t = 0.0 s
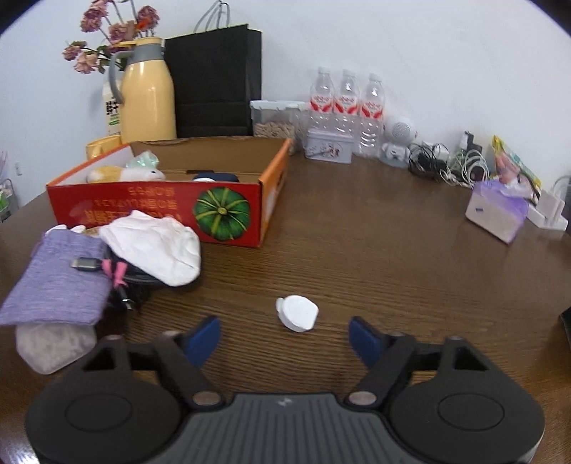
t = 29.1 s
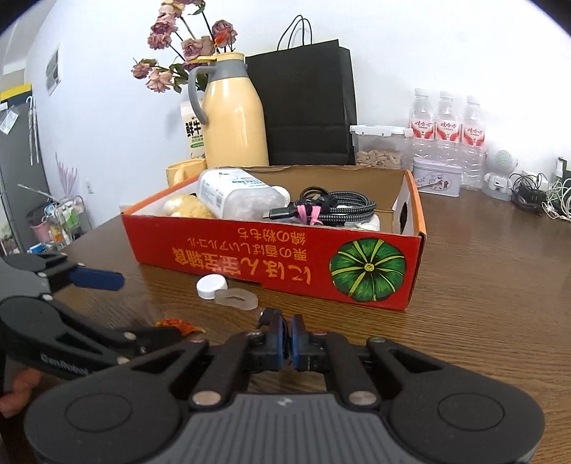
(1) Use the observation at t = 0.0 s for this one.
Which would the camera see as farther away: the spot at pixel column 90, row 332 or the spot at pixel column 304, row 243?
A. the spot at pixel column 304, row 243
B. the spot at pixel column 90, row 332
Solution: A. the spot at pixel column 304, row 243
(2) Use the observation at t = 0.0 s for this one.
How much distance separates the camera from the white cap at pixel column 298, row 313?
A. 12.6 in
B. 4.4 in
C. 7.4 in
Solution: C. 7.4 in
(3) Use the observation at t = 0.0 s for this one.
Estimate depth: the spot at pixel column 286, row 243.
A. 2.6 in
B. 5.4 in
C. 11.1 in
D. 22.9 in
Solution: C. 11.1 in
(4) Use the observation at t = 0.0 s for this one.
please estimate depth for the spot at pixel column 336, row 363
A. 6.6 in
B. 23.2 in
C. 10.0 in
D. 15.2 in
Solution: A. 6.6 in
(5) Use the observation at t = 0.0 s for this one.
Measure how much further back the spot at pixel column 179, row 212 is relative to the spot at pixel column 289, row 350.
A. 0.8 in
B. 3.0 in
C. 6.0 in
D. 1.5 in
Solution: B. 3.0 in
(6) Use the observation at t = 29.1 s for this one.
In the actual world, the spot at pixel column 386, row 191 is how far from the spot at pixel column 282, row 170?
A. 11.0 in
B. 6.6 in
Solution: B. 6.6 in
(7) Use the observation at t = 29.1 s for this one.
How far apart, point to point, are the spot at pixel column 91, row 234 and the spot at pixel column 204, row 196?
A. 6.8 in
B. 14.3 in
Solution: B. 14.3 in
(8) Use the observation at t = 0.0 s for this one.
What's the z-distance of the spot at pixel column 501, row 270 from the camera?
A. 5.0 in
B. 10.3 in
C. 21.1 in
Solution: B. 10.3 in
